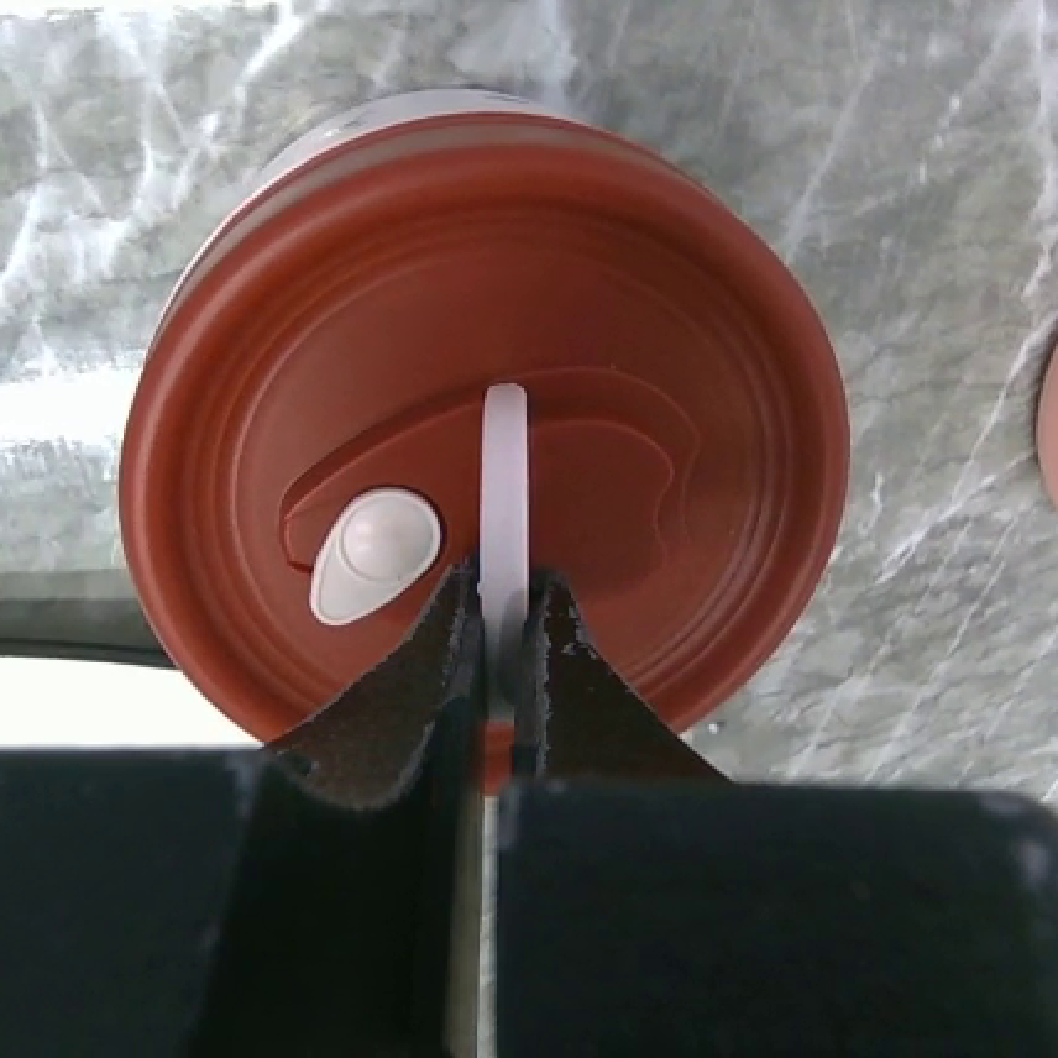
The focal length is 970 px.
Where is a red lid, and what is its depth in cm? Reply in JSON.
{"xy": [441, 260], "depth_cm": 13.1}
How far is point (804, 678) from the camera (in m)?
0.30
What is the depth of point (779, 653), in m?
0.29
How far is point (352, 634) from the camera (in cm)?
15.4
